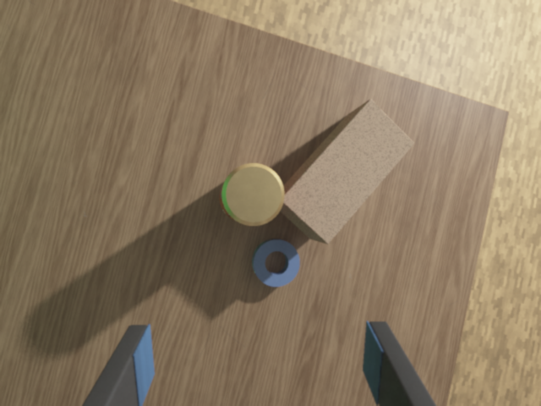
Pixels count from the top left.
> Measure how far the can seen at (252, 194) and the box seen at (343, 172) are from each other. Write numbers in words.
thirteen centimetres
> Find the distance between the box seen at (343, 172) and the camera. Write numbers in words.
forty-four centimetres
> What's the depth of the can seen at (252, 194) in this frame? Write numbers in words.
thirty-eight centimetres
